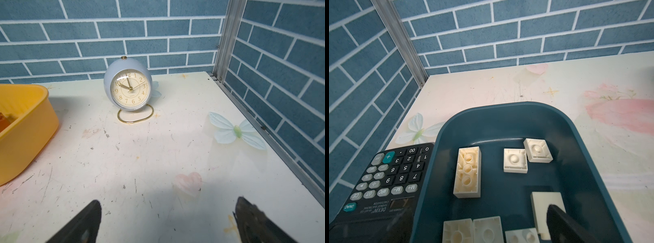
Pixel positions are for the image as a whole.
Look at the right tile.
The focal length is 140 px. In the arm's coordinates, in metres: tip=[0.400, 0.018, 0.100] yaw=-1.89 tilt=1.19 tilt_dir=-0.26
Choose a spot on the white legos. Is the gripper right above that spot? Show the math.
White legos: pixel (467, 172)
Going straight down, the gripper lands at: (490, 225)
Error right in the picture ~ -0.028 m
Error up in the picture ~ 0.055 m
Picture right, in the arm's axes = (cos(yaw), sin(yaw)) = (cos(-1.89), sin(-1.89)) = (-0.314, -0.949)
Picture up, in the arm's axes = (-sin(yaw), cos(yaw)) = (0.949, -0.314)
Move = error right * picture right + error up * picture up = -0.028 * (-0.314, -0.949) + 0.055 * (0.949, -0.314) = (0.061, 0.009) m
Goal = tip + move = (0.400, 0.018) + (0.061, 0.009) = (0.461, 0.027) m
Distance to move = sqrt(0.061**2 + 0.009**2) = 0.062 m
Lined up (within 0.02 m)? 0.062 >= 0.02, so no
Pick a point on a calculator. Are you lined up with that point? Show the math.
Calculator: pixel (383, 179)
Going straight down, the gripper lands at: (490, 225)
Error right in the picture ~ -0.159 m
Error up in the picture ~ 0.058 m
Picture right, in the arm's axes = (cos(yaw), sin(yaw)) = (cos(-1.89), sin(-1.89)) = (-0.314, -0.949)
Picture up, in the arm's axes = (-sin(yaw), cos(yaw)) = (0.949, -0.314)
Move = error right * picture right + error up * picture up = -0.159 * (-0.314, -0.949) + 0.058 * (0.949, -0.314) = (0.105, 0.133) m
Goal = tip + move = (0.400, 0.018) + (0.105, 0.133) = (0.505, 0.151) m
Distance to move = sqrt(0.105**2 + 0.133**2) = 0.169 m
Lined up (within 0.02 m)? 0.169 >= 0.02, so no
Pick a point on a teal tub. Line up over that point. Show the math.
Teal tub: pixel (500, 117)
Going straight down, the gripper lands at: (490, 225)
Error right in the picture ~ 0.024 m
Error up in the picture ~ 0.125 m
Picture right, in the arm's axes = (cos(yaw), sin(yaw)) = (cos(-1.89), sin(-1.89)) = (-0.314, -0.949)
Picture up, in the arm's axes = (-sin(yaw), cos(yaw)) = (0.949, -0.314)
Move = error right * picture right + error up * picture up = 0.024 * (-0.314, -0.949) + 0.125 * (0.949, -0.314) = (0.111, -0.062) m
Goal = tip + move = (0.400, 0.018) + (0.111, -0.062) = (0.511, -0.044) m
Distance to move = sqrt(0.111**2 + (-0.062)**2) = 0.127 m
Lined up before moving (within 0.02 m)? 0.127 >= 0.02, so no
